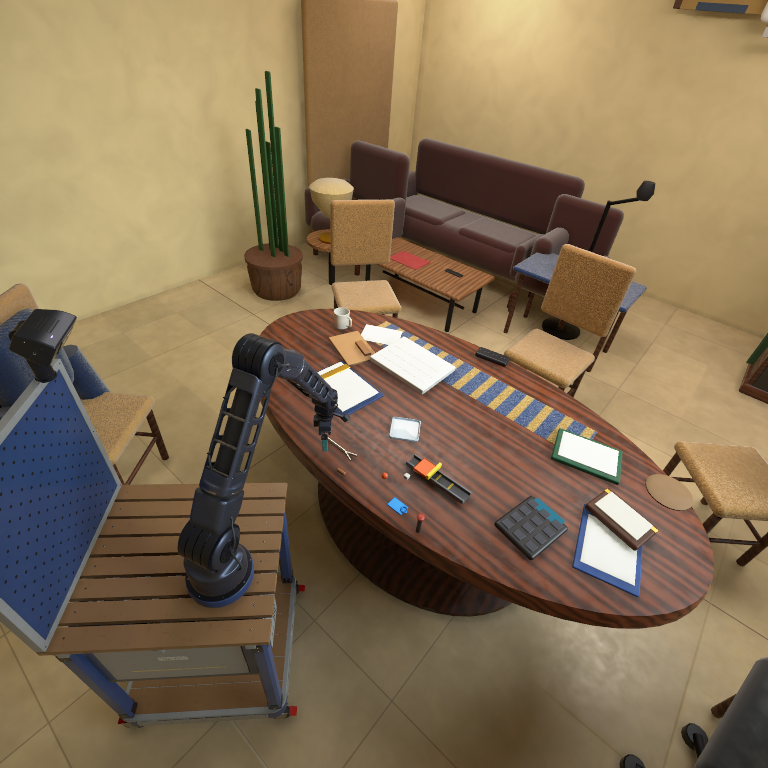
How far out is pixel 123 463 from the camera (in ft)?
8.995

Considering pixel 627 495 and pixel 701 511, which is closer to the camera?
pixel 627 495

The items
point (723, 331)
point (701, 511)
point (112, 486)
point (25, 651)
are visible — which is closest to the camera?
point (112, 486)

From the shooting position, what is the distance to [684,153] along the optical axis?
165.20 inches

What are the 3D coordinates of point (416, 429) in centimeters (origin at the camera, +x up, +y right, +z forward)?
(-20.5, 14.6, 201.9)

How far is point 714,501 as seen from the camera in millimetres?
2202

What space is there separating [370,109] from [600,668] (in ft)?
17.719

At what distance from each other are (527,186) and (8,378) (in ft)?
14.457

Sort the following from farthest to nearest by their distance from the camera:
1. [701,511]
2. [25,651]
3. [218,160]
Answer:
[218,160] → [701,511] → [25,651]

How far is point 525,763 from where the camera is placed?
1776 mm

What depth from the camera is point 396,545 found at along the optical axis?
2398 mm

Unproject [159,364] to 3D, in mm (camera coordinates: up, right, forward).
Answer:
(151, -1742, 3480)

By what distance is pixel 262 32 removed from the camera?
12.768ft

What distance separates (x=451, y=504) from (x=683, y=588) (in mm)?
826

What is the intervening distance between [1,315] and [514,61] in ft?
17.088

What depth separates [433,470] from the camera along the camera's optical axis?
1775mm

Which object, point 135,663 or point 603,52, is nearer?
point 135,663

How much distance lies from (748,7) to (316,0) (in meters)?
3.477

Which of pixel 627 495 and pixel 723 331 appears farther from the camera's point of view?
pixel 723 331

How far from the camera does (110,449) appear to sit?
2.165 metres

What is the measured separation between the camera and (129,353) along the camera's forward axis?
3557mm

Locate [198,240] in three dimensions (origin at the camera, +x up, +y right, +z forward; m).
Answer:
(1.389, -1.796, 4.343)

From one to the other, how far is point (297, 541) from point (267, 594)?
1056 mm
